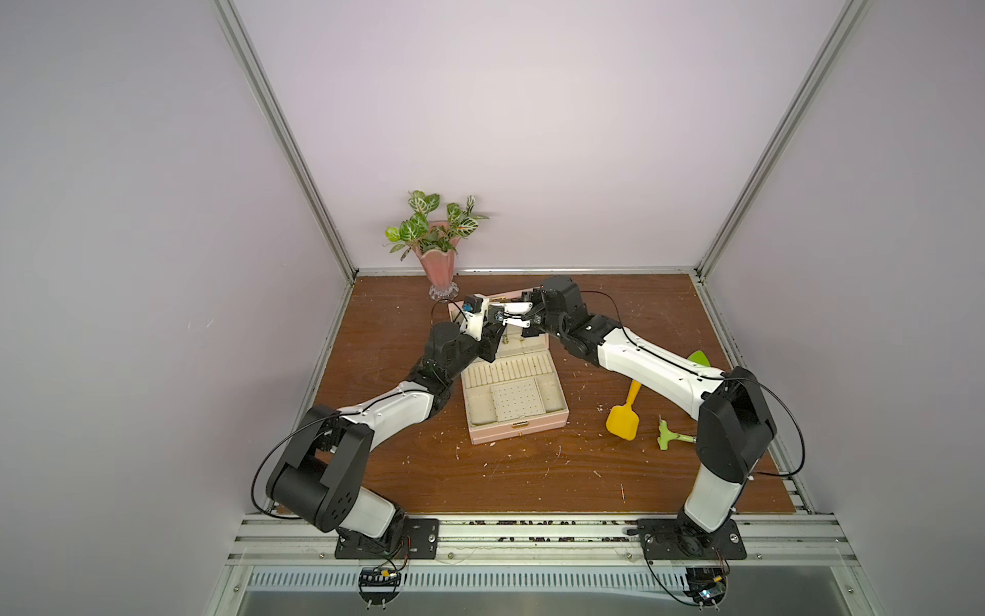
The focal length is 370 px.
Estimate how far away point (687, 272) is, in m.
1.249
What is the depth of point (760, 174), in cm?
96.3
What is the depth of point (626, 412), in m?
0.921
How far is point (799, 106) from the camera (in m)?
0.834
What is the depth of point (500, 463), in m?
0.850
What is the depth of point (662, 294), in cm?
118.2
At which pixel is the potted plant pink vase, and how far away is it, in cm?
(435, 243), 103.4 cm
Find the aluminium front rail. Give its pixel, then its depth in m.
(470, 538), 0.769 m
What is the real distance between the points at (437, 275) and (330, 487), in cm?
71.4
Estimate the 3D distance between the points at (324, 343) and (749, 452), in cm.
108.0
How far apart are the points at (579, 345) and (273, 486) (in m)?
0.469
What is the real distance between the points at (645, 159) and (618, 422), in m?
0.690
